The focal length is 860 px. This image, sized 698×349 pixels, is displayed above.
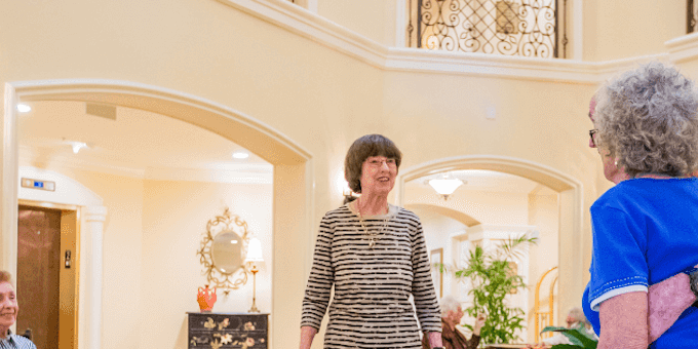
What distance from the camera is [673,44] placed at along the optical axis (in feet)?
25.7

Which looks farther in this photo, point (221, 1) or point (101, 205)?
point (101, 205)

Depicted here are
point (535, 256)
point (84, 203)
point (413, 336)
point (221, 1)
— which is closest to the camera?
point (413, 336)

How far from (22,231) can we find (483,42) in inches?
224

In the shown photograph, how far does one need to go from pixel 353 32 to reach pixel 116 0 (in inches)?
94.2

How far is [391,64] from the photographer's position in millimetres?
7857

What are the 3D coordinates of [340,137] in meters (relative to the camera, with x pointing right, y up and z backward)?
(-0.07, 0.31, -7.30)

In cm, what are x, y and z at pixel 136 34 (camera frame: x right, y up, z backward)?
(-136, 89, -567)

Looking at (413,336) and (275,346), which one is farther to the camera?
(275,346)

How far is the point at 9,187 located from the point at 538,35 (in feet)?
18.5

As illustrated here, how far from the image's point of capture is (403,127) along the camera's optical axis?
25.5ft

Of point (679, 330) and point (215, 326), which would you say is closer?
point (679, 330)

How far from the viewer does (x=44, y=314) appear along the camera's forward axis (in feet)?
31.5

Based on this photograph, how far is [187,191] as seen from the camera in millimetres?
10655

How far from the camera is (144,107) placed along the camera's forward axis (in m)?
5.91

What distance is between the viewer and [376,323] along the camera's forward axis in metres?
2.62

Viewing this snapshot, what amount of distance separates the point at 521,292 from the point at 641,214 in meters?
11.8

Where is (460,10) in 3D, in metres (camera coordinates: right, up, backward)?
(1.03, 1.49, -8.09)

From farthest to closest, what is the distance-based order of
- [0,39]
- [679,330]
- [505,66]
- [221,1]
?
1. [505,66]
2. [221,1]
3. [0,39]
4. [679,330]

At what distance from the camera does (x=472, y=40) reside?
8228mm

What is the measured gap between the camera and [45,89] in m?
5.10

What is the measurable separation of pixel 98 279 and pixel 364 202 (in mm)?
7677

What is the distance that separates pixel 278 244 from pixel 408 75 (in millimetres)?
1994
